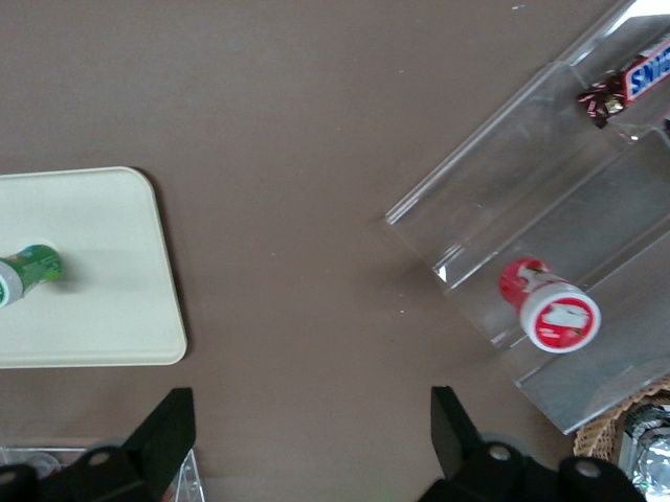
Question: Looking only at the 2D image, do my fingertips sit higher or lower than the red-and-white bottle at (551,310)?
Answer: lower

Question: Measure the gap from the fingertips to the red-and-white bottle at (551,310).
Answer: 23.1 cm

